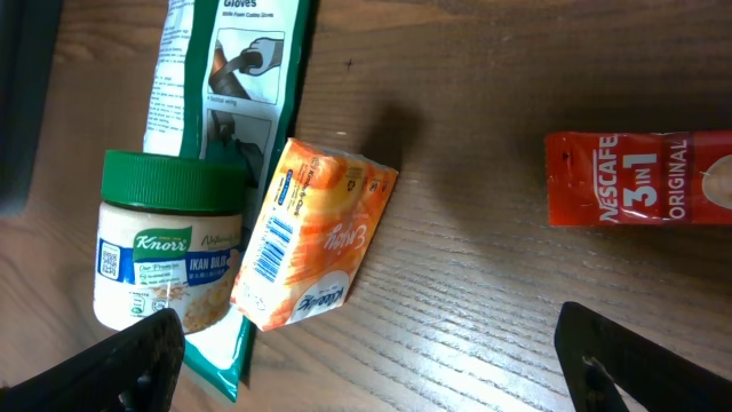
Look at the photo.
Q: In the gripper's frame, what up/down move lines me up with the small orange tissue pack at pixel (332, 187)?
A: Up 2.1 cm.
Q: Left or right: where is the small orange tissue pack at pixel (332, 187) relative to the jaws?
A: Left.
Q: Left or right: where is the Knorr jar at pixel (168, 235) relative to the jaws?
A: Left.
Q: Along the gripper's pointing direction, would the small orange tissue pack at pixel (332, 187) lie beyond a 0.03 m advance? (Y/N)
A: Y.
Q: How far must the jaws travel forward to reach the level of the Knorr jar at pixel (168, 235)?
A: About 7.2 cm.
